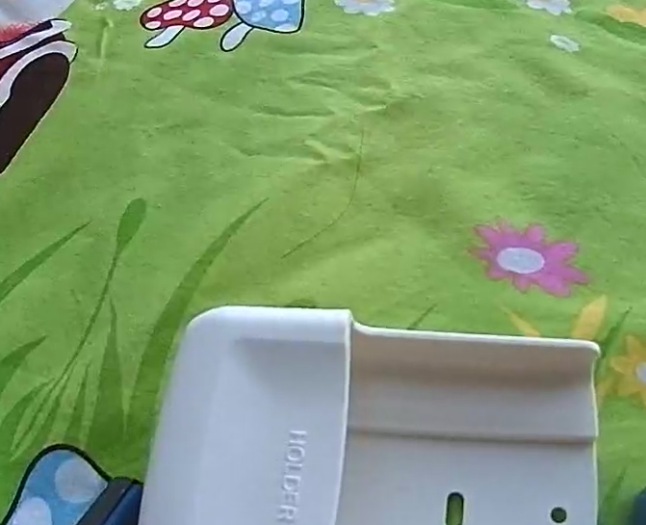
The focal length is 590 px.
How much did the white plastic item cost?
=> I can't tell its price from the photo.
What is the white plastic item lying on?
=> A green printed cloth
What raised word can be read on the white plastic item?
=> The raised word on it reads "HOLDER".
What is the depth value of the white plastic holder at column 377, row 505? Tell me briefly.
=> 4.2 inches from the camera.
